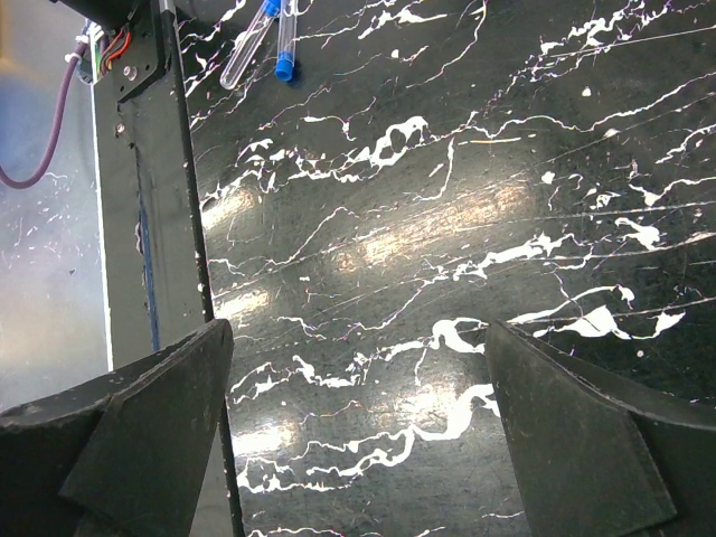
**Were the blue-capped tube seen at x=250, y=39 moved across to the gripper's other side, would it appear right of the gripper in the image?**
Yes.

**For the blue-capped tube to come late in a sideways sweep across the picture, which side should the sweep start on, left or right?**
Right.

